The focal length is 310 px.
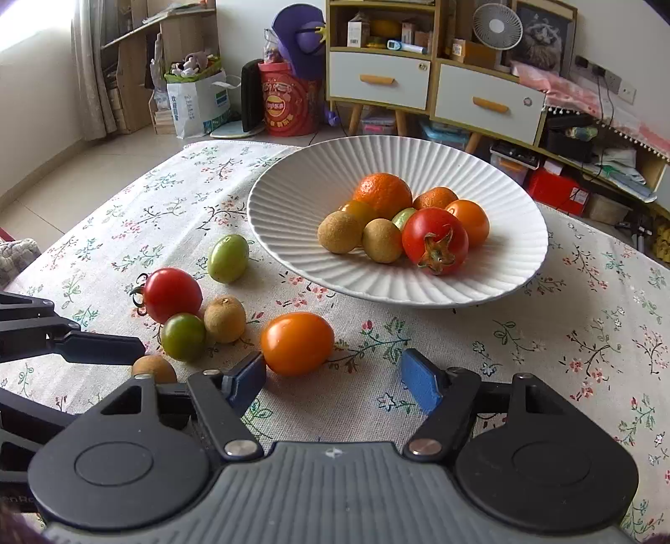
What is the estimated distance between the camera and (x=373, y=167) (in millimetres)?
263

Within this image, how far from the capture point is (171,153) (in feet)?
4.00

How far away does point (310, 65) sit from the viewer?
3.257 ft

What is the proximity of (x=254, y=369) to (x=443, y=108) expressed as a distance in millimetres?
1056

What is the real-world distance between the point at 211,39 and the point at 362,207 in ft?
5.84

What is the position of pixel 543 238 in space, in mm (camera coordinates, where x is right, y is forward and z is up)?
(135, 165, 30)

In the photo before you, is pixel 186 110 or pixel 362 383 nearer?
pixel 362 383

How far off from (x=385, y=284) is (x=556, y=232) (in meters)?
0.22

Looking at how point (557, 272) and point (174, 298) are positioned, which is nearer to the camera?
point (174, 298)

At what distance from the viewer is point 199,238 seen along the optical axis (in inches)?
9.32

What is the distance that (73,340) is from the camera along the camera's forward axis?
0.12 metres

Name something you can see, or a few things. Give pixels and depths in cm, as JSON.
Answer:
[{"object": "white ribbed plate", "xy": [511, 268], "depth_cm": 15.7}, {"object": "orange tomato", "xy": [296, 343], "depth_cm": 14.3}]

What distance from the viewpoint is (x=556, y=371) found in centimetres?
15.1

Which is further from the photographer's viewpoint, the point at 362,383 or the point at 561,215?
the point at 561,215

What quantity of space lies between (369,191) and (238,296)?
0.371ft

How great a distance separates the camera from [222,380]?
0.10 m

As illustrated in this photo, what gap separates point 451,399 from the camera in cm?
7.5

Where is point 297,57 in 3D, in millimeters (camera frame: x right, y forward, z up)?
(-133, 954, 869)
